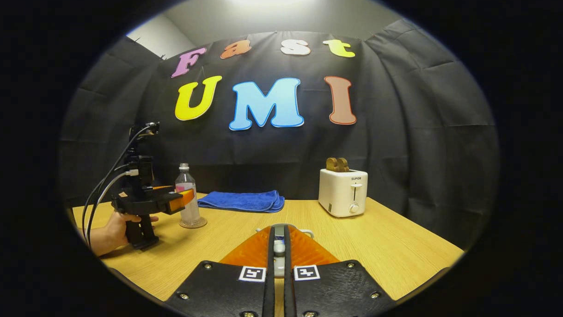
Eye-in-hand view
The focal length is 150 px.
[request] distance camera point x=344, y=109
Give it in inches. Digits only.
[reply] 13.4
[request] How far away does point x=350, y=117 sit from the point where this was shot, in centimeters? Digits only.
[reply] 34.0
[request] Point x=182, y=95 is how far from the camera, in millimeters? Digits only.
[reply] 380
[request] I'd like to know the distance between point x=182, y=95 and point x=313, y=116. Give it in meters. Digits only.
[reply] 0.440
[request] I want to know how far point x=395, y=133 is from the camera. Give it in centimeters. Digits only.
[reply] 30.7
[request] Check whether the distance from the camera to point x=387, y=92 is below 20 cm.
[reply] No.
